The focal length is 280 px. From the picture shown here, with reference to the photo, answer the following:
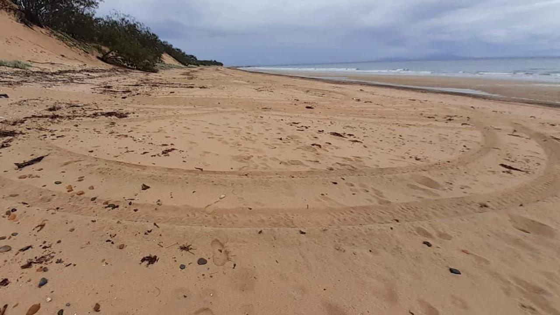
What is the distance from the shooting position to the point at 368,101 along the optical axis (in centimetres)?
1165

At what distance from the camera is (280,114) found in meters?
7.88

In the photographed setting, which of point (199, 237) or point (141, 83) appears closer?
point (199, 237)

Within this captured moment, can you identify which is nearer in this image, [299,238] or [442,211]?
[299,238]

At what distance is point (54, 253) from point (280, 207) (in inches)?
81.8

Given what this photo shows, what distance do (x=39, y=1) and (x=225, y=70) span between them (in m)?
24.2

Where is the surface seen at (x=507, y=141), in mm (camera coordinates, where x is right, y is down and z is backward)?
(5268, -380, -6383)

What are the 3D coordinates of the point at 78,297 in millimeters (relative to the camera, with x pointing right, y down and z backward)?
(-1391, 963, -1897)

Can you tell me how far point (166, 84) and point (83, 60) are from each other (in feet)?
42.1

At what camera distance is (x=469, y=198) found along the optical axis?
369 cm

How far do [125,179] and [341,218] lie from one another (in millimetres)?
2705

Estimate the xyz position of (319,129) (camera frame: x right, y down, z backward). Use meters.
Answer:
(0.92, -0.67, -6.50)

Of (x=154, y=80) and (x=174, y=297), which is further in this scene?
(x=154, y=80)

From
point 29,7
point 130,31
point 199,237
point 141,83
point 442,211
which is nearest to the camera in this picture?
point 199,237

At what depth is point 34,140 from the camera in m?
4.39

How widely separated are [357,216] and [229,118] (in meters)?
4.56

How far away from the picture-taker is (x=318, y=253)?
8.29 feet

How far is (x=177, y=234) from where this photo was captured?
2.59 meters

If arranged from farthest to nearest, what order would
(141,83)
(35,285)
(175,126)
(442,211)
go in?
(141,83)
(175,126)
(442,211)
(35,285)

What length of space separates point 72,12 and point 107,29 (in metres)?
4.33

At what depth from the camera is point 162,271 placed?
7.14 ft

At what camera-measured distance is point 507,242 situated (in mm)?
2854

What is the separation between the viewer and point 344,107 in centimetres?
982
